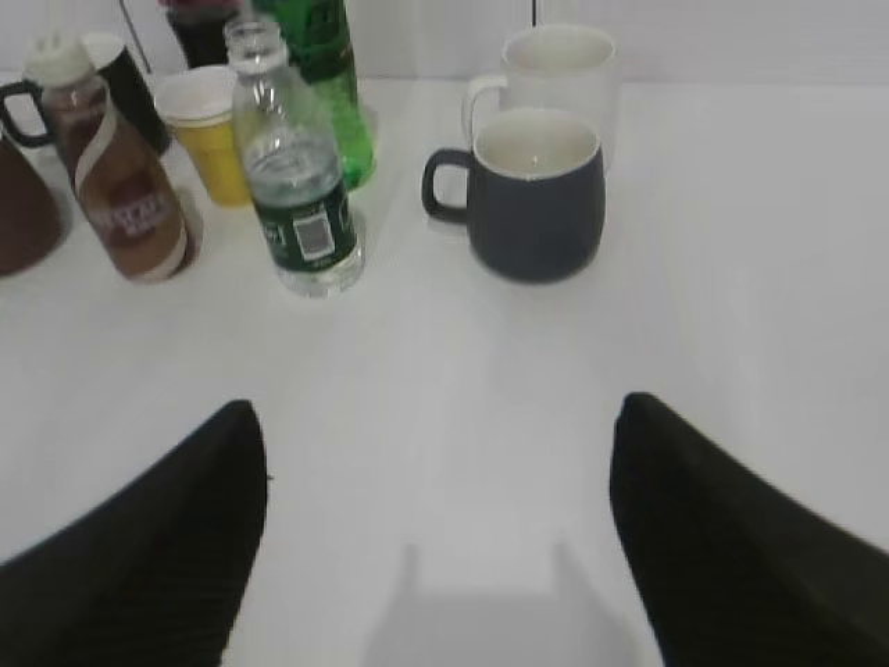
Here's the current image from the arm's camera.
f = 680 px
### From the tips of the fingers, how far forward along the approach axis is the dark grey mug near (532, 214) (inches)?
10.8 inches

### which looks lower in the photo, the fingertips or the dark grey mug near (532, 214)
the fingertips

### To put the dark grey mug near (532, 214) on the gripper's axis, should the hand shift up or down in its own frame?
down

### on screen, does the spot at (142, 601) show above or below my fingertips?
below

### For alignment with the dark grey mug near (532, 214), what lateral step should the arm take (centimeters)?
5.7 centimeters right

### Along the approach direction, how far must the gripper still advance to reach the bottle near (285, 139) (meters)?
0.276 meters

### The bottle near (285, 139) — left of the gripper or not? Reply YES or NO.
YES

